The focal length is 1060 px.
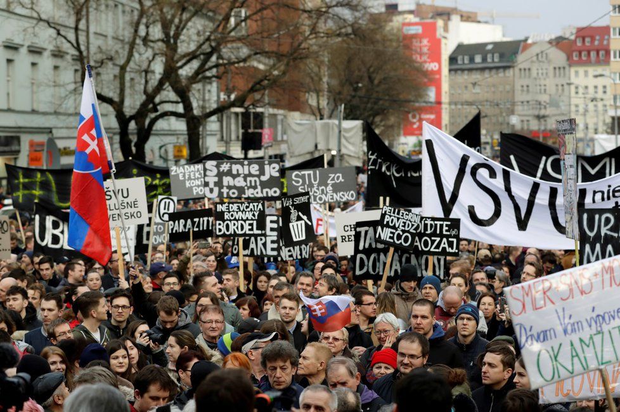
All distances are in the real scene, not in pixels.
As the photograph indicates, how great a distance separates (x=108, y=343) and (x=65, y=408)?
3159 mm

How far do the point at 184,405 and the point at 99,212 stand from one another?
6002 millimetres

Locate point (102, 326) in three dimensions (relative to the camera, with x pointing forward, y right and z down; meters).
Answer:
(8.81, -1.73, 1.00)

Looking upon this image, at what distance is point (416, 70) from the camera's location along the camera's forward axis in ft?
246

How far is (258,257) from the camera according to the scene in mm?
15164

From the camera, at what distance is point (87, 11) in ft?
99.6

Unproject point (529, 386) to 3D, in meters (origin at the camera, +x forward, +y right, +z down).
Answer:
(6.34, 1.31, 1.08)

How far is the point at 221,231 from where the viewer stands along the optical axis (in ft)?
43.7

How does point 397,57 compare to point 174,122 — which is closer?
point 174,122

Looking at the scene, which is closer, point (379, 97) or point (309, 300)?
point (309, 300)

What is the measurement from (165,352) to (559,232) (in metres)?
4.56

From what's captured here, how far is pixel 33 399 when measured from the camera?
6.09 m

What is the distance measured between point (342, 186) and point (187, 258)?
16.4 ft

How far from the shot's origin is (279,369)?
641cm

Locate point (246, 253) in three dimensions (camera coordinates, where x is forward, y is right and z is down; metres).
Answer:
(13.66, -0.81, 0.61)

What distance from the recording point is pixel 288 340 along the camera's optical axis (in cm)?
796

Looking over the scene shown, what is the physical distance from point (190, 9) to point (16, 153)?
8.18m

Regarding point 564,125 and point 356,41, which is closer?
point 564,125

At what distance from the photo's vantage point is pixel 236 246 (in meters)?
14.3

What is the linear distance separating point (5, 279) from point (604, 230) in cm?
572

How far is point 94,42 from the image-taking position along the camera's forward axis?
4169cm

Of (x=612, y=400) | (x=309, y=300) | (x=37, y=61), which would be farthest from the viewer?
(x=37, y=61)

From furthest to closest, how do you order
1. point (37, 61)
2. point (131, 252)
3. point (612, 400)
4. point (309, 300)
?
point (37, 61) → point (131, 252) → point (309, 300) → point (612, 400)
